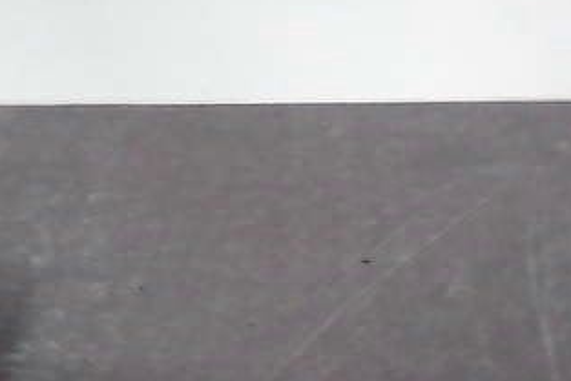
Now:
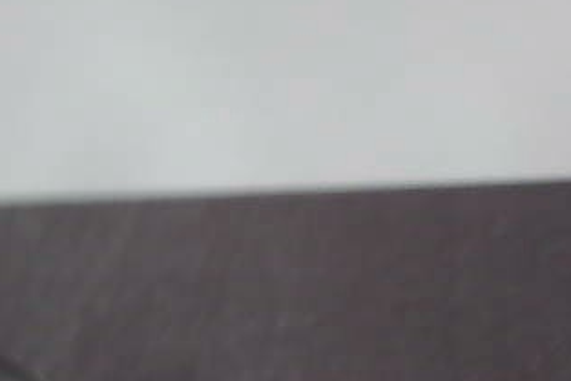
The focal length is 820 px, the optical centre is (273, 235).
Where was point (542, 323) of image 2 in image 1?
[375, 195]
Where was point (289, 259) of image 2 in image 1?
[105, 152]
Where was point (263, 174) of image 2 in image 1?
[82, 85]
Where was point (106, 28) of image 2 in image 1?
out of view
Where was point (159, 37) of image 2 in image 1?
out of view
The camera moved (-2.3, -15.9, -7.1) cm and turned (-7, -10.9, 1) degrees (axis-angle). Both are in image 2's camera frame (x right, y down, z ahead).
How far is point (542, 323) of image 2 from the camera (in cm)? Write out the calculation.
In image 1: (375, 195)
Lens distortion: small
Corrected for the turn = (375, 195) rotated by (7, 10.9, -1) degrees = (540, 86)
Shift in y = 86 - 323 = -237 px
Pixels from centre = 86 - 235 = -149 px
Depth = (focal length × move down - pixels from centre × move ahead) / shift = (820 × (-15.9) - (-149) × (-7.1)) / (-237) = (-13038 - 1057.9) / (-237) = -14095.9 / (-237) = 59.5 cm
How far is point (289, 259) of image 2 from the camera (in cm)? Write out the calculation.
In image 1: (105, 152)
Lens distortion: small
Corrected for the turn = (105, 152) rotated by (7, 10.9, -1) degrees = (259, 53)
Shift in y = 53 - 259 = -206 px
Pixels from centre = 53 - 235 = -182 px
Depth = (focal length × move down - pixels from centre × move ahead) / shift = (820 × (-15.9) - (-182) × (-7.1)) / (-206) = (-13038 - 1292.2) / (-206) = -14330.2 / (-206) = 69.6 cm
